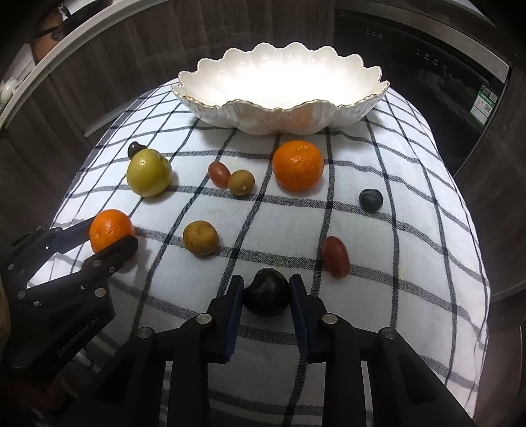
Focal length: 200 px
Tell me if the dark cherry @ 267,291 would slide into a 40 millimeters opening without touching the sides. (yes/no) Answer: yes
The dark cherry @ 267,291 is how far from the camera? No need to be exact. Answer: About 0.11 meters.
